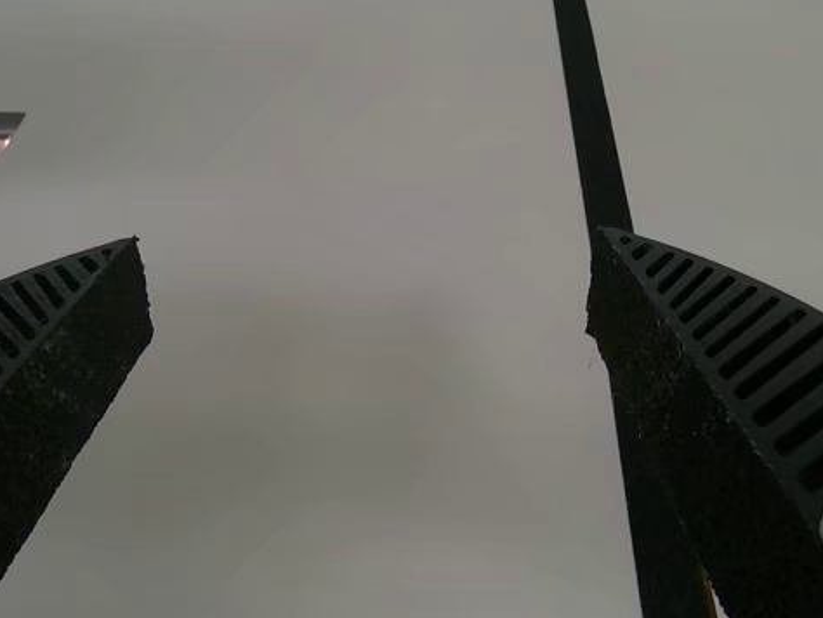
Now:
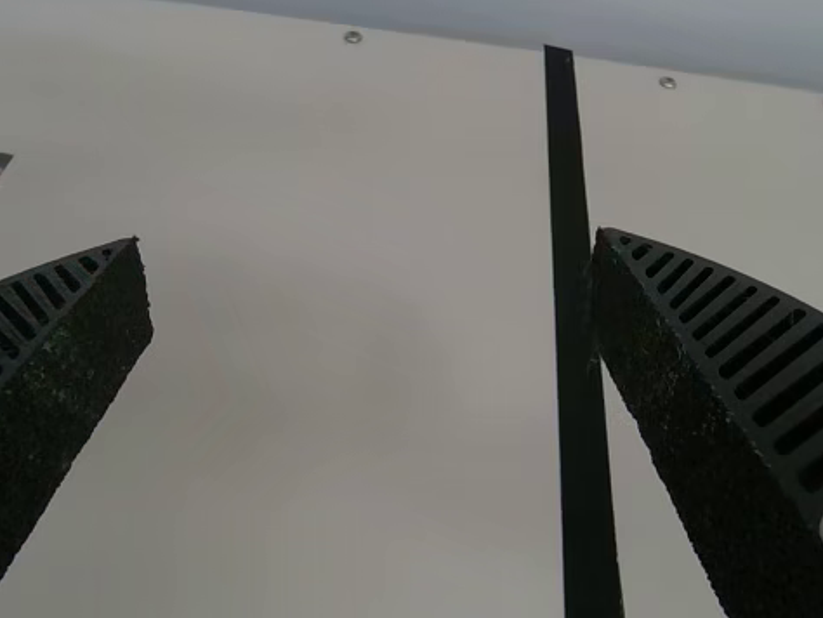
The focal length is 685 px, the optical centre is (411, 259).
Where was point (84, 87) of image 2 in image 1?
[88, 47]
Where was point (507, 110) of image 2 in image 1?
[515, 24]
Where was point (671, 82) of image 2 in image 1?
out of view
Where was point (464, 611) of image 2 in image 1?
[519, 497]
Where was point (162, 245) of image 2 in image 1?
[179, 182]
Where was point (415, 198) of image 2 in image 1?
[430, 115]
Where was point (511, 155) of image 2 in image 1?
[523, 65]
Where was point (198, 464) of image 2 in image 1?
[235, 380]
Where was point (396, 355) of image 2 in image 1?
[425, 261]
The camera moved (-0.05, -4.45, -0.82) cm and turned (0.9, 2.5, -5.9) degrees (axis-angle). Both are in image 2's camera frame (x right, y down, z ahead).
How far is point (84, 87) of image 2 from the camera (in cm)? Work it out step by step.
Match in image 1: (88, 47)
Lens distortion: small
Corrected for the turn = (88, 47) rotated by (-0.9, -2.5, 5.9) degrees = (76, 20)
Parallax in y = 20 − 87 = -67 px
Pixels from centre = 20 − 259 = -239 px
Depth = (focal length × move down − pixels from centre × move ahead) ÷ parallax = (685 × (-4.45) − (-239) × (-0.82)) ÷ (-67) = (-3048.25 − 195.98) ÷ (-67) = -3244.23 ÷ (-67) = 48.4 cm
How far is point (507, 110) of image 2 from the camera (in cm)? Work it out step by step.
Match in image 1: (515, 24)
Lens distortion: small
Corrected for the turn = (515, 24) rotated by (-0.9, -2.5, 5.9) degrees = (507, 48)
Parallax in y = 48 − 110 = -62 px
Pixels from centre = 48 − 259 = -211 px
Depth = (focal length × move down − pixels from centre × move ahead) ÷ parallax = (685 × (-4.45) − (-211) × (-0.82)) ÷ (-62) = (-3048.25 − 173.02) ÷ (-62) = -3221.27 ÷ (-62) = 52.0 cm
